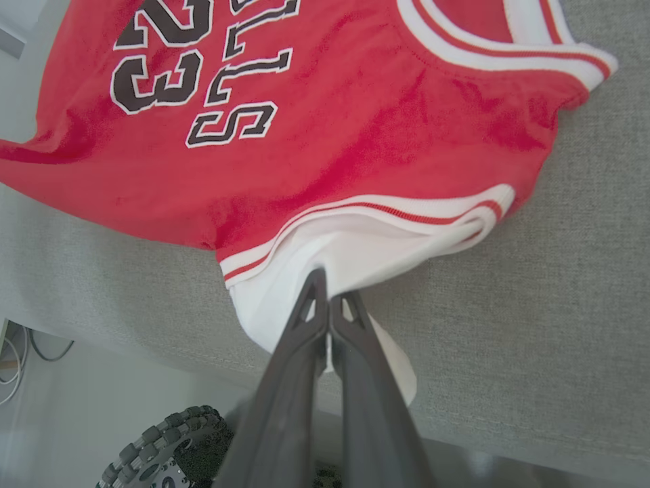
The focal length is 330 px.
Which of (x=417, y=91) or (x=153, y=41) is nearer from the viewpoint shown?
(x=417, y=91)

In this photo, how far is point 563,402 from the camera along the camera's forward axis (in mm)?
131

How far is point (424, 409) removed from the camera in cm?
15.7

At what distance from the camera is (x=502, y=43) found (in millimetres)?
137

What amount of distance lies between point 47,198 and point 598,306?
1.048 ft

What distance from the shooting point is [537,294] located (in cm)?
13.3

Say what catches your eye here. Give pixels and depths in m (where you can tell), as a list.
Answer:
- knobbly wheel [165,447]: 0.438 m
- white panel [342,250]

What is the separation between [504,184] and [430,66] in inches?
2.61

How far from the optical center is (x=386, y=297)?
0.161 m

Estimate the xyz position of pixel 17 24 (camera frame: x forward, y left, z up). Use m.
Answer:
(0.782, 0.746, 0.532)

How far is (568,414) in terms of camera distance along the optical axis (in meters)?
0.130

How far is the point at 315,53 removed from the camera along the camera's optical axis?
17.8cm

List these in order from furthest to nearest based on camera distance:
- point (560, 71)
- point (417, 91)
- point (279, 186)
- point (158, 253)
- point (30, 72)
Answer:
point (30, 72), point (158, 253), point (279, 186), point (417, 91), point (560, 71)

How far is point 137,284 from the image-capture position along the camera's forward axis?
24.6cm

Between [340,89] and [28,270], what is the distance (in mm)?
349

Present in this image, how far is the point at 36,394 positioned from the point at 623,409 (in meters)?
1.237

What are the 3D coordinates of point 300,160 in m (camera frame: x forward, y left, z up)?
(0.175, 0.013, 0.044)

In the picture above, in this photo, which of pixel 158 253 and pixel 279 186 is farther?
pixel 158 253
